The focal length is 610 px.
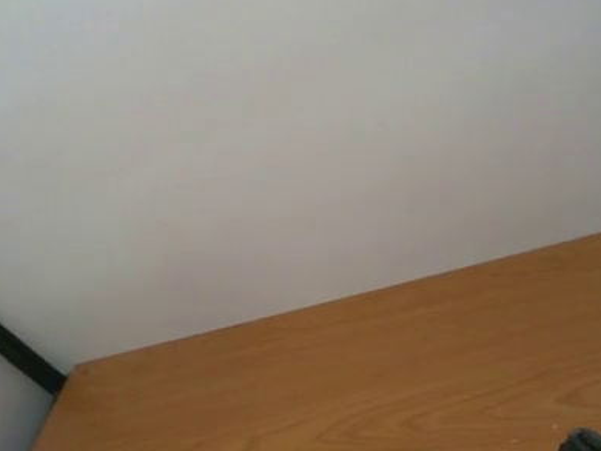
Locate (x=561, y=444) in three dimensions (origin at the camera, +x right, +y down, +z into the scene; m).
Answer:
(0.038, 0.032, 0.089)

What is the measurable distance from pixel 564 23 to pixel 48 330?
835 millimetres

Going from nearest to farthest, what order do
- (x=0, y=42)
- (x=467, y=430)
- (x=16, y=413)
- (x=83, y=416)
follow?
(x=467, y=430), (x=0, y=42), (x=83, y=416), (x=16, y=413)

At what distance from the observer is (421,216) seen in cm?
68.6

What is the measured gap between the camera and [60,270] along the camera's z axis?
33.33 inches

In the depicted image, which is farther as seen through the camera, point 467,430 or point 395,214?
point 395,214

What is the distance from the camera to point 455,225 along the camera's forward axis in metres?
0.687

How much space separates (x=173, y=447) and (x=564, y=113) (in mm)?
574

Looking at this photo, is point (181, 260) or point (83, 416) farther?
point (83, 416)

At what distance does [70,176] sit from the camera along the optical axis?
727 mm

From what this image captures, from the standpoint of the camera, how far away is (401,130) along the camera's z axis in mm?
618

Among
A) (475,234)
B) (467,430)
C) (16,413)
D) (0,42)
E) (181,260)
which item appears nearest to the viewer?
(467,430)

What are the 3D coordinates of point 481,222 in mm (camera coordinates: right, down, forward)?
(199, -3, 679)

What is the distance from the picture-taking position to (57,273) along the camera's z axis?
853 mm

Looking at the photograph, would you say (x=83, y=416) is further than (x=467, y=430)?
Yes

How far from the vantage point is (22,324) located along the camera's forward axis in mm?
952

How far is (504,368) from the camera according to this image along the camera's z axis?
0.583 m

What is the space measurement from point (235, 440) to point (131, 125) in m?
0.378

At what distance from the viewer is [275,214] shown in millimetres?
717

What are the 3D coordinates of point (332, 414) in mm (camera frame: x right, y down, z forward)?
(33, 203, 645)

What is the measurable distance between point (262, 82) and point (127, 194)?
241 millimetres

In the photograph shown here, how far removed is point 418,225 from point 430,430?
0.752 feet

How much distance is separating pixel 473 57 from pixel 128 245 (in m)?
0.484
